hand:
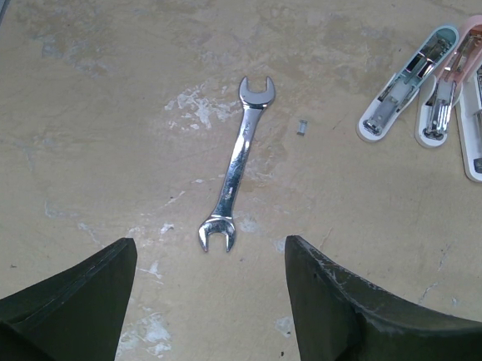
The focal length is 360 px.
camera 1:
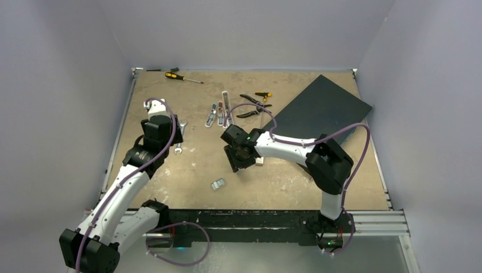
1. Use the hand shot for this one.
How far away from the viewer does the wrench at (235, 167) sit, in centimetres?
around 33.2 cm
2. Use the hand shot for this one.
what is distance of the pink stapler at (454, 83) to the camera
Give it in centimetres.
around 33.2 cm
